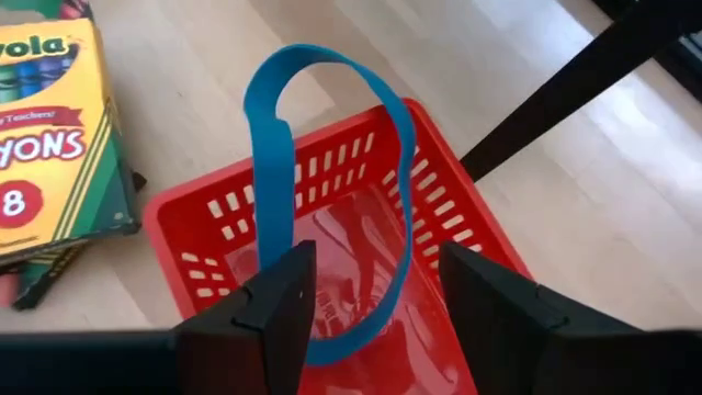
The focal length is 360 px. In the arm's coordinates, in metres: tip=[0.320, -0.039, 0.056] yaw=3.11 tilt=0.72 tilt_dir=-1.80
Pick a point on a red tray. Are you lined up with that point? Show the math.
Red tray: pixel (362, 274)
Spot straight below the gripper: (345, 283)
Offset right in the picture ≈ 0.009 m
Offset up in the picture ≈ 0.004 m
Picture right, in the arm's axes = (cos(yaw), sin(yaw)) = (cos(3.11), sin(3.11)) = (-1.000, 0.032)
Picture up, in the arm's axes = (-sin(yaw), cos(yaw)) = (-0.032, -1.000)
Move = offset right × picture right + offset up × picture up = 0.009 × (-1.000, 0.032) + 0.004 × (-0.032, -1.000) = (-0.009, -0.004) m
Target = tip + move = (0.320, -0.039) + (-0.009, -0.004) = (0.311, -0.043) m
Distance to move = √((-0.009)² + (-0.004)²) = 0.010 m
Lined up (within 0.02 m)? 0.010 < 0.02, so yes
